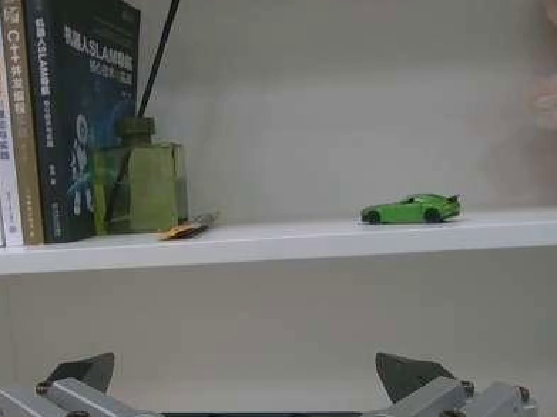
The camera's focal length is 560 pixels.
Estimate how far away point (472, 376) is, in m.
0.676
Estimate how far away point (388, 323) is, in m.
0.679
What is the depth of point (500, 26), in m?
0.632
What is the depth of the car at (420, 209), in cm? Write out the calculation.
Physical size ≈ 7.8 cm
Edges: (365, 209), (460, 209)
Size in pixels = 460 − 365 = 95 px
Depth = focal length × physical size / size in pixels = 560 × 7.8 / 95 = 46.0 cm
